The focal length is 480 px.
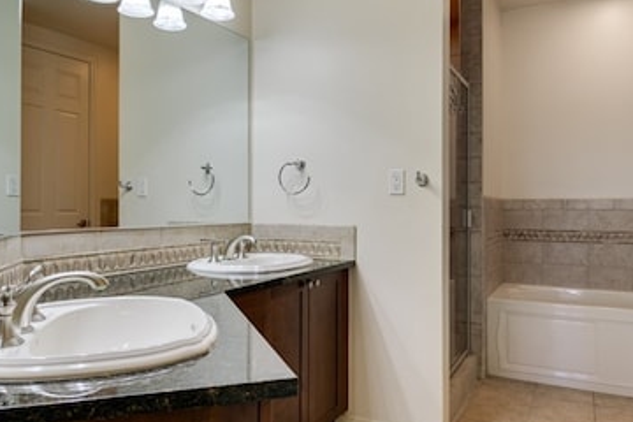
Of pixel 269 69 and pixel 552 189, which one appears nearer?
pixel 269 69

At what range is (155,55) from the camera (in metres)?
2.13

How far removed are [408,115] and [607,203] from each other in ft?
7.11

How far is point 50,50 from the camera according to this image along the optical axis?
65.1 inches

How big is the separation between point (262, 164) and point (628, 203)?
2687 mm

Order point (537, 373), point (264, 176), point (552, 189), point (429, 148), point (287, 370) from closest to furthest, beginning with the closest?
point (287, 370) < point (429, 148) < point (264, 176) < point (537, 373) < point (552, 189)

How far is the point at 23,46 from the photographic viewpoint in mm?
1556

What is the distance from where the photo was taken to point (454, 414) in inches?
99.8

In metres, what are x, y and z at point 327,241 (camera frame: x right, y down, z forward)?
(0.06, 0.15, 2.43)

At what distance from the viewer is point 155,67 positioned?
214 cm

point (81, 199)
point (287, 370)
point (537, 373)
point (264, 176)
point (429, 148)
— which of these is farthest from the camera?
point (537, 373)

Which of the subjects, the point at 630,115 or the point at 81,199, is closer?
the point at 81,199

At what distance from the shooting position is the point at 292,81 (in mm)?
2517

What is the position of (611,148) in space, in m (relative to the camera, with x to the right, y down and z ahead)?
(2.15, -0.46, 3.54)

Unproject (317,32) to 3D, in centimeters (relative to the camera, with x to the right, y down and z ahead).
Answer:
(0, -91, 246)

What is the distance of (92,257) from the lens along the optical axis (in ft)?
5.98

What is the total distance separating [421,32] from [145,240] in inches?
60.9

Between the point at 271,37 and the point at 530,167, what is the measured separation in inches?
92.3

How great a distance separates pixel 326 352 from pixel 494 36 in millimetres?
2618

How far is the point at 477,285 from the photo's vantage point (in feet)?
10.3

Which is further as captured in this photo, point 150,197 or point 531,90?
point 531,90

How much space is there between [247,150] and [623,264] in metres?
2.81

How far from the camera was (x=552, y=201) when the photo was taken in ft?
12.2
